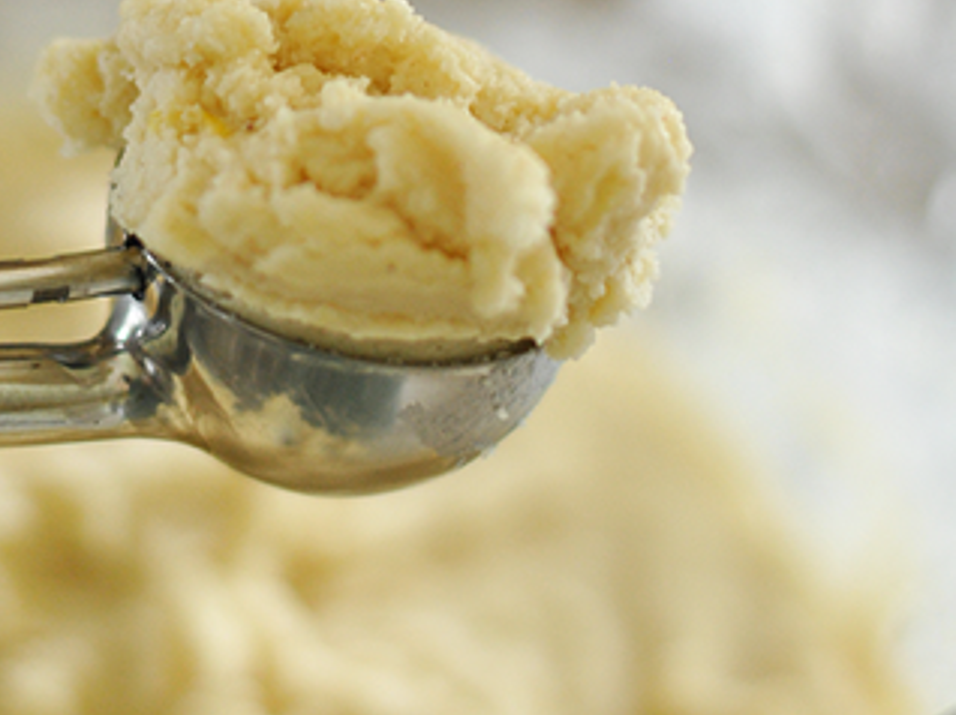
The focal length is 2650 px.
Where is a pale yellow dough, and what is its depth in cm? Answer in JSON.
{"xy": [371, 166], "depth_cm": 22.8}
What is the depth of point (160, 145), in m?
0.23
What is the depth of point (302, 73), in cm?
23.9
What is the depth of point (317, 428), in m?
0.23
